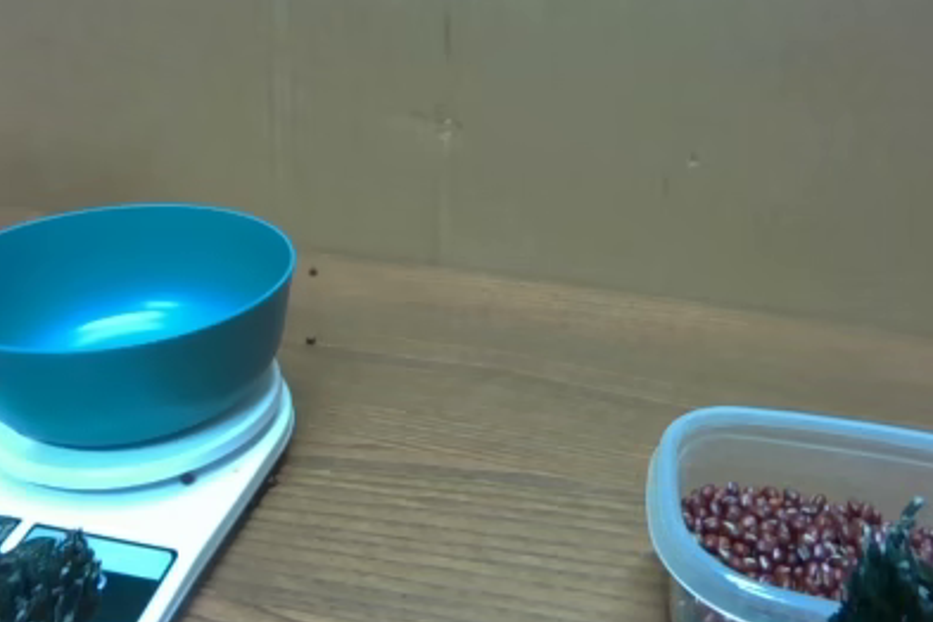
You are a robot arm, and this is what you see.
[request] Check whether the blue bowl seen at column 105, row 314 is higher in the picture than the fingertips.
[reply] Yes.
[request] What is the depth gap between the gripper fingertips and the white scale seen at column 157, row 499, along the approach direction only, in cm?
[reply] Around 19.7 centimetres to go.
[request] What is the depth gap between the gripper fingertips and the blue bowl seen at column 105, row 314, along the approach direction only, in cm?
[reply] Around 32.0 centimetres to go.
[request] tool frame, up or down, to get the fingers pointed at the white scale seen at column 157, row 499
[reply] It's down in the gripper's frame.
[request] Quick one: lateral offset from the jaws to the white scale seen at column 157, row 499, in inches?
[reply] About 5.5 inches to the left.
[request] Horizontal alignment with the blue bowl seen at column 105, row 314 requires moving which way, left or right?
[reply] It's left for the blue bowl seen at column 105, row 314.
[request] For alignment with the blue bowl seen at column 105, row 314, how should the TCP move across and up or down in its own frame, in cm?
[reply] Shift 21.3 centimetres to the left and 11.9 centimetres down.
